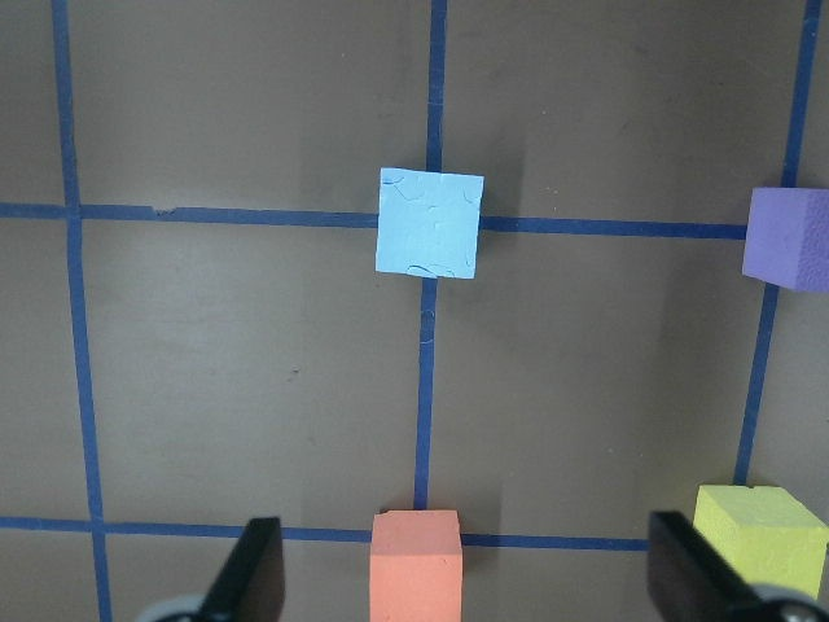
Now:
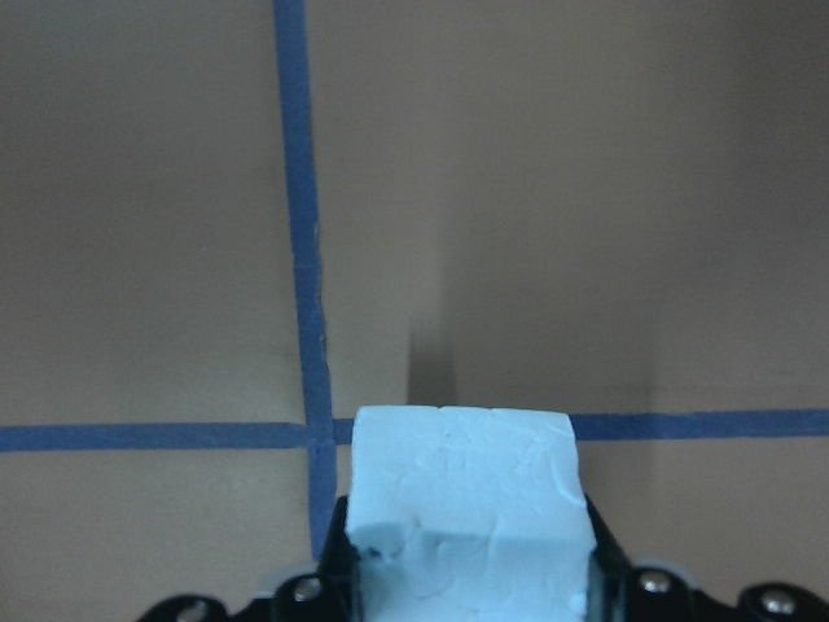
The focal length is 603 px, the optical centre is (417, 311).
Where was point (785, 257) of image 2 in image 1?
[306, 131]
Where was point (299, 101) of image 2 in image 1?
[63, 34]
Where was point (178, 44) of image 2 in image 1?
out of view
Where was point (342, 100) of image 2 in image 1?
[84, 35]
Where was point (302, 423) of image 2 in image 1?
[65, 206]
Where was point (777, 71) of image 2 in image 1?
[296, 36]
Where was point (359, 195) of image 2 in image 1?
[93, 84]
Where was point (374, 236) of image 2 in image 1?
[101, 107]
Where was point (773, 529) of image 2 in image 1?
[311, 277]
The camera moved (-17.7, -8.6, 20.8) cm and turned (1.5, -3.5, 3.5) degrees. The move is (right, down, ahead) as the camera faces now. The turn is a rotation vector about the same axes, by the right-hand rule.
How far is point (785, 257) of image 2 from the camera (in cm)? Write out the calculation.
In image 1: (306, 131)
Lens distortion: small
Without the rotation = (306, 131) rotated by (-1.5, 3.5, -3.5) degrees = (334, 156)
Disparity in x = 334 - 785 = -451 px
Pixels from centre = 334 - 417 = -83 px
Depth = (focal length * move right - pixels from centre * move ahead) / disparity = (603 * (-17.7) - (-83) * 20.8) / (-451) = (-10673.1 - (-1726.4)) / (-451) = -8946.7 / (-451) = 19.8 cm
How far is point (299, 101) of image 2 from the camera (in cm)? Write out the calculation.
In image 1: (63, 34)
Lens distortion: small
Without the rotation = (63, 34) rotated by (-1.5, 3.5, -3.5) degrees = (100, 82)
Disparity in x = 100 - 299 = -199 px
Pixels from centre = 100 - 417 = -317 px
Depth = (focal length * move right - pixels from centre * move ahead) / disparity = (603 * (-17.7) - (-317) * 20.8) / (-199) = (-10673.1 - (-6593.6)) / (-199) = -4079.5 / (-199) = 20.5 cm
